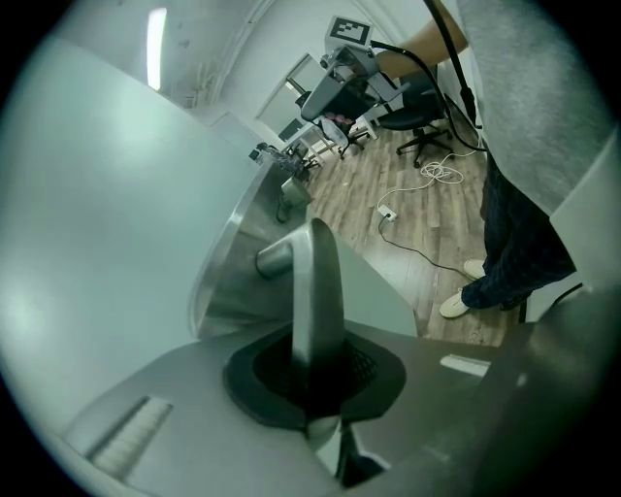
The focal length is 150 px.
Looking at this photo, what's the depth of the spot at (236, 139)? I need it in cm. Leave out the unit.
251.5

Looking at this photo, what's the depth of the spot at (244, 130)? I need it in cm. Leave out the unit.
258.1

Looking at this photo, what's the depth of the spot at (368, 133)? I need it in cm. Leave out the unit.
188.8

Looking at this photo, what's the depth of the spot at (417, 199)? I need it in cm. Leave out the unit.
99.8

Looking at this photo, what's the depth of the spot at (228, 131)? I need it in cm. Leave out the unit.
239.4

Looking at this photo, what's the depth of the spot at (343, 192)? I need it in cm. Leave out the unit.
170.3

